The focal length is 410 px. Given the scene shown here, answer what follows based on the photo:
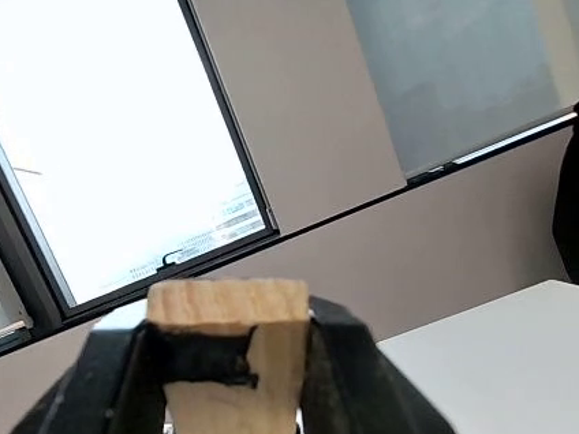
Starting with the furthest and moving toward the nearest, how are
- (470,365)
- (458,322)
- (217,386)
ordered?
(458,322)
(470,365)
(217,386)

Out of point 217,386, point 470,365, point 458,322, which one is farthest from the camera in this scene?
point 458,322

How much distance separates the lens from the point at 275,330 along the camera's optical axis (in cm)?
7.4

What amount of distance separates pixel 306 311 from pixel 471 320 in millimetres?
809

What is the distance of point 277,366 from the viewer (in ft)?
0.254

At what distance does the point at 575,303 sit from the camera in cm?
71.9

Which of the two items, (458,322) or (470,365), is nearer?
(470,365)

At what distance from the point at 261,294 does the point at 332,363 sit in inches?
0.79

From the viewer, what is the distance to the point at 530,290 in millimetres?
828

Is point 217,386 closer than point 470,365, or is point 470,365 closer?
point 217,386

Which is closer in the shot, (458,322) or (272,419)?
(272,419)

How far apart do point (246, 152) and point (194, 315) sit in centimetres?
148.9

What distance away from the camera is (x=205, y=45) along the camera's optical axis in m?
1.519

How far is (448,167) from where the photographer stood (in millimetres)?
1548

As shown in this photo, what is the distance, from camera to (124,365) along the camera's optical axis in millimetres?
61

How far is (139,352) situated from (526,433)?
0.545 meters

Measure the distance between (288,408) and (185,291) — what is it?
0.112 feet

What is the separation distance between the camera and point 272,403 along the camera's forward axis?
0.083m

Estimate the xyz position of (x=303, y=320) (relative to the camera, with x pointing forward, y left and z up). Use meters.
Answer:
(0.074, -0.003, -0.019)

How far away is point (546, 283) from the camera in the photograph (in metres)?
0.831

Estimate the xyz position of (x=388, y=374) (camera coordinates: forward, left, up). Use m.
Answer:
(0.065, -0.016, -0.025)

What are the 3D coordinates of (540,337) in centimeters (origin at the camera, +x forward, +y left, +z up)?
(65.6, -37.9, -18.6)
